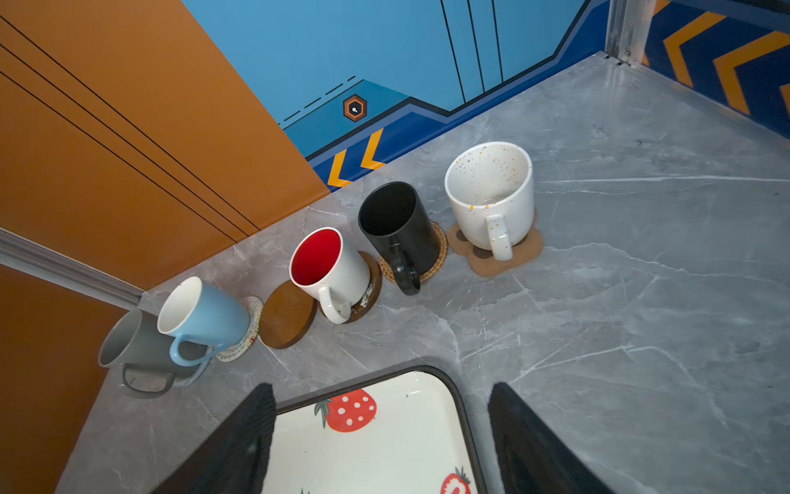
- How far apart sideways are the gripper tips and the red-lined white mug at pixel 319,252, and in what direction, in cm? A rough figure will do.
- left: 9 centimetres
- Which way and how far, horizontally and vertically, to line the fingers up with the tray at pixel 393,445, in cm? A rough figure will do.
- right: 1 centimetre / down: 22 centimetres
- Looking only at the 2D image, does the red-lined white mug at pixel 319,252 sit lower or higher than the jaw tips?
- higher
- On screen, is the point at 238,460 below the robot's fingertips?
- yes
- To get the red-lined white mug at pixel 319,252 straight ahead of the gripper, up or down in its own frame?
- down
